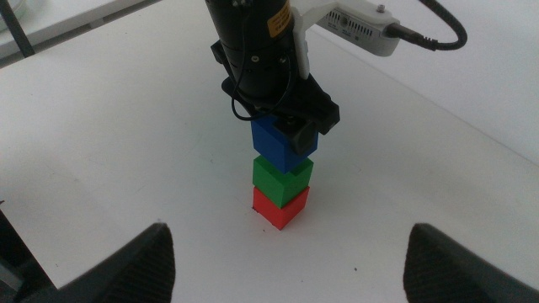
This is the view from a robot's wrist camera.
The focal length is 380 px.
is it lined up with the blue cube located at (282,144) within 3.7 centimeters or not Nope
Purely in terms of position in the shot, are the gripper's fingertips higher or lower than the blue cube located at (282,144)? Lower
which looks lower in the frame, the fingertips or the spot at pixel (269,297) The spot at pixel (269,297)
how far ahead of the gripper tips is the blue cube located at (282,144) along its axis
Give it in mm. 249 millimeters
